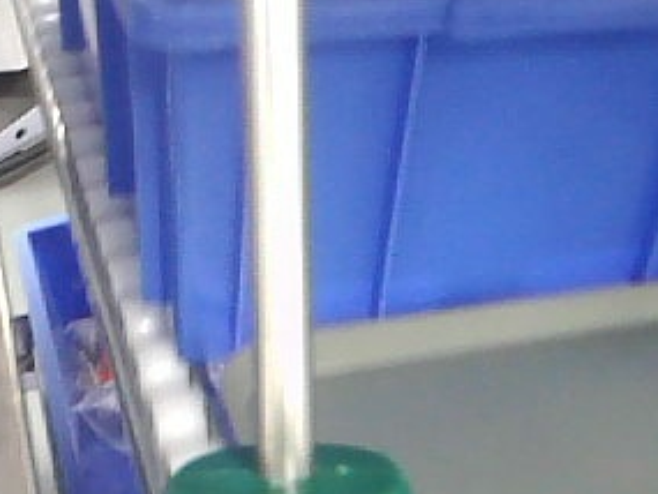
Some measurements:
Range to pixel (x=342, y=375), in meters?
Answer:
0.498m
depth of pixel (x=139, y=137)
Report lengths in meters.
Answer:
0.469m
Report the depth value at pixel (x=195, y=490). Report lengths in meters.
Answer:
0.105m
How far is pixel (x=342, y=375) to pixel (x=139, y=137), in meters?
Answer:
0.135m
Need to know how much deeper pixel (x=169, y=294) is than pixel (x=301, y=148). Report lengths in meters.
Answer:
0.396m
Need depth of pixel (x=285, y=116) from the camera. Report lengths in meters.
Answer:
0.108m
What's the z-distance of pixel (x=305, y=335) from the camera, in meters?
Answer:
0.110m
